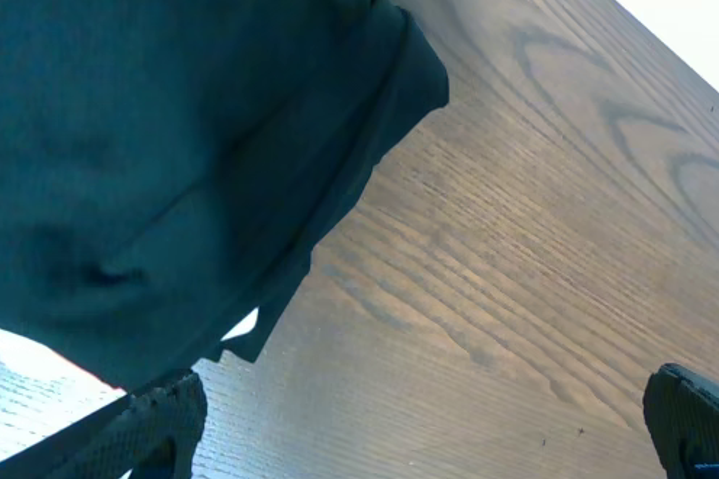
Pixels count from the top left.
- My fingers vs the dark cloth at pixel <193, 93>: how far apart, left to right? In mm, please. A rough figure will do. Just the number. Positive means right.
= -97
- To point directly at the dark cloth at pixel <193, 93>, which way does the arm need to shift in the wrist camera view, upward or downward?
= up
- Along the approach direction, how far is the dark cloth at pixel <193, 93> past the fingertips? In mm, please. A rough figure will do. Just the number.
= 129
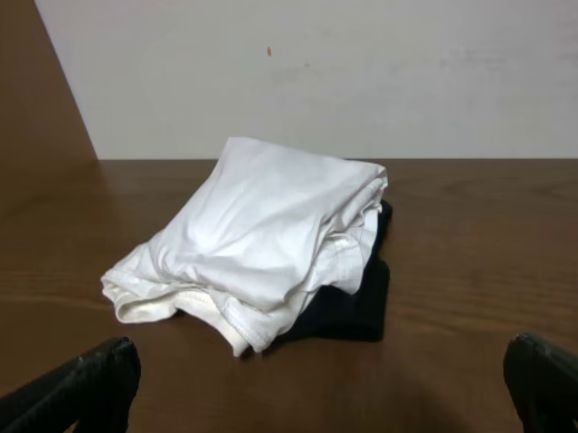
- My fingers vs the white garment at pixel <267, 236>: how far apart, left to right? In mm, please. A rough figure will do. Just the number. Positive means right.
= -44
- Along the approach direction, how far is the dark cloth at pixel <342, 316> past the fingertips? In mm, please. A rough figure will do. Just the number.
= 162
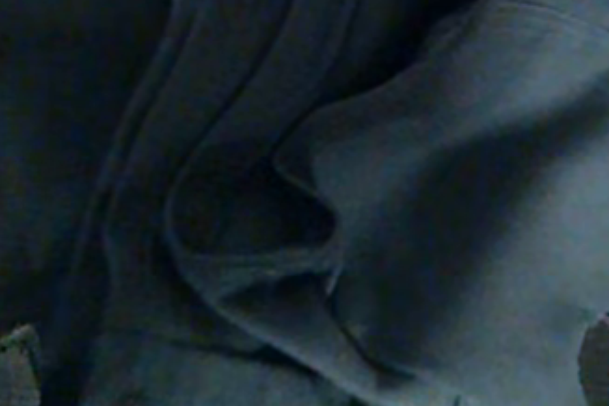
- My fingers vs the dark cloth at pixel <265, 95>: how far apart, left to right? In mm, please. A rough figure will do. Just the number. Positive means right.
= -9
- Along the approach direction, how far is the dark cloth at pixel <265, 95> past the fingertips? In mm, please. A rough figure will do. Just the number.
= 45
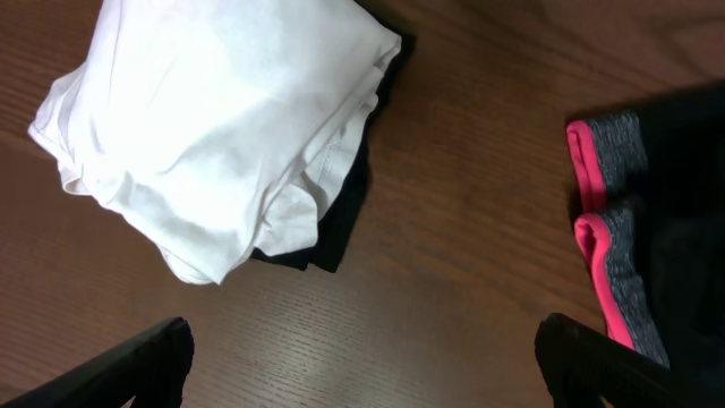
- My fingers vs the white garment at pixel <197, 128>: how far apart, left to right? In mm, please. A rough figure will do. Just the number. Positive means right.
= -100
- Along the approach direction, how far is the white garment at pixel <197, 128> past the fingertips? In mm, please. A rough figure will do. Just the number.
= 146
